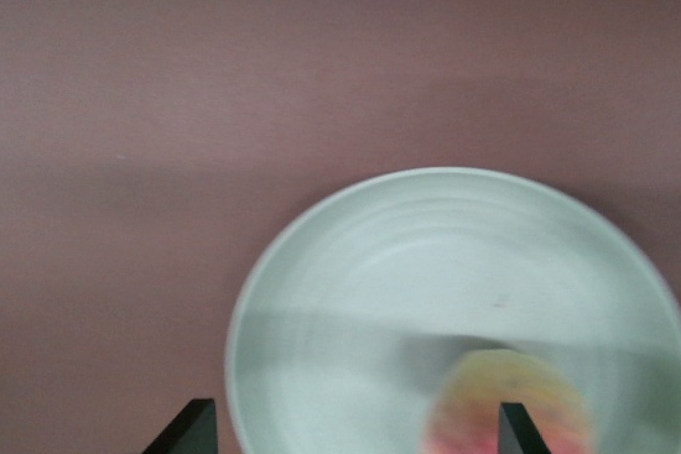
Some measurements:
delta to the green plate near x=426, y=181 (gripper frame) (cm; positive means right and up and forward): 2.7, 7.9, 7.0
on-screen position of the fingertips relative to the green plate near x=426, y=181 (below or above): below
